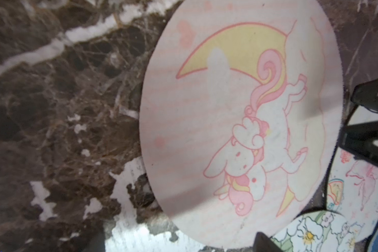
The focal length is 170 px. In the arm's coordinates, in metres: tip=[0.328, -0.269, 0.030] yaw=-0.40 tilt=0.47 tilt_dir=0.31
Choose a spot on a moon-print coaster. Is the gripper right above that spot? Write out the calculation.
Moon-print coaster: at (229, 98)
Going straight down, the gripper lands at: (168, 220)
Error right in the image ≈ 0.042 m
Error up in the image ≈ 0.074 m
Image right, in the arm's axes = (cos(yaw), sin(yaw)) = (cos(-0.40), sin(-0.40)) = (0.921, -0.389)
Image up, in the arm's axes = (-sin(yaw), cos(yaw)) = (0.389, 0.921)
Move = error right * image right + error up * image up = 0.042 * (0.921, -0.389) + 0.074 * (0.389, 0.921) = (0.067, 0.052) m
Goal = tip + move = (0.328, -0.269) + (0.067, 0.052) = (0.395, -0.217) m
Length of the move = sqrt(0.067^2 + 0.052^2) = 0.085 m
Lined up (within 0.02 m)? 0.085 >= 0.02, so no
